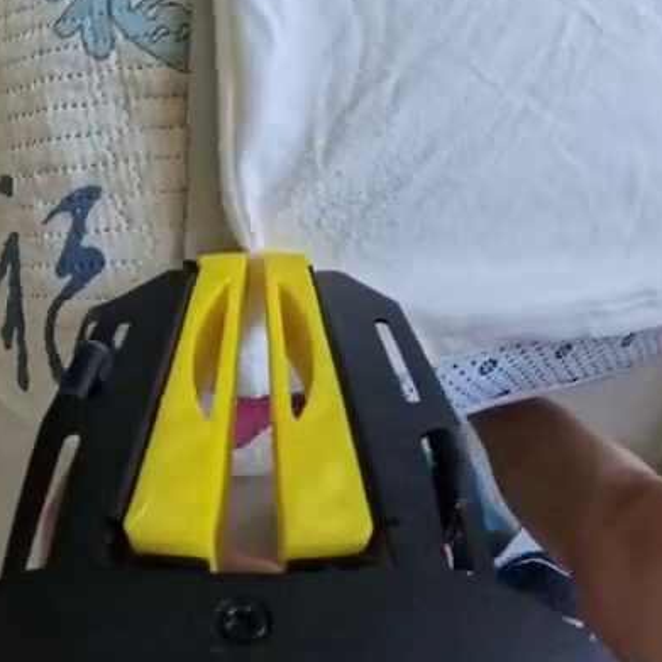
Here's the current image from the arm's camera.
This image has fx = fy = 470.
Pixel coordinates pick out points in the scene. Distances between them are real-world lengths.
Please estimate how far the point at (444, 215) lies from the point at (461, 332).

around 4.9 cm

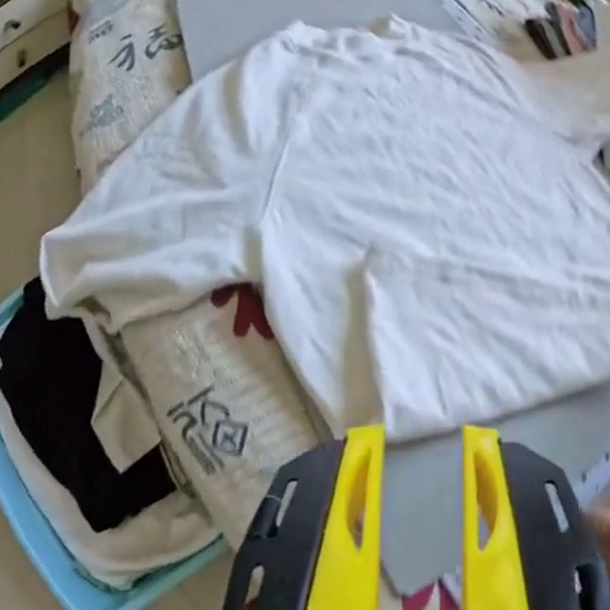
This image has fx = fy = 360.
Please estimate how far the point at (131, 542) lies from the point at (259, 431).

around 35.9 cm

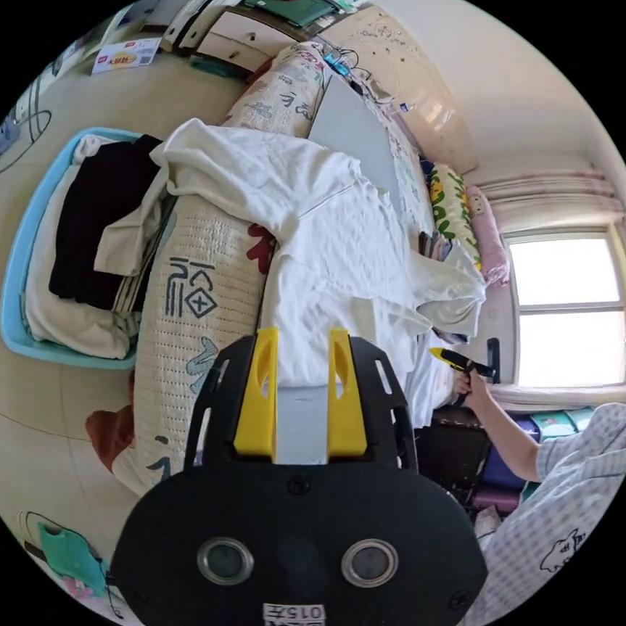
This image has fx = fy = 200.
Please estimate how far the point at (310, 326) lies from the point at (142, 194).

around 39.7 cm

